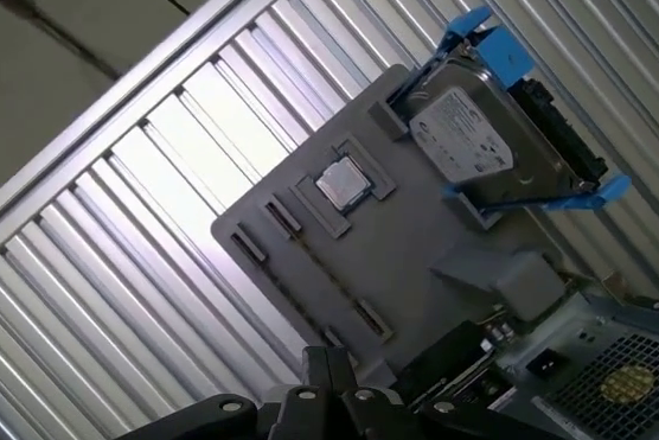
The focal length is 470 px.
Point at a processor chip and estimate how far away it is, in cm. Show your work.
Pixel: (344, 184)
Endpoints: (329, 166), (357, 199)
Apparent span = sqrt((357 - 329)^2 + (199 - 166)^2) = 43 px
Physical span ≈ 3.4 cm
Distance from the camera = focal length * physical span / apparent span = 470 * 3.4 / 43 = 37.2 cm
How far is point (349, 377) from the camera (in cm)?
13.9
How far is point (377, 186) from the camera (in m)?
0.367
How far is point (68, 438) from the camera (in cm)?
39.4
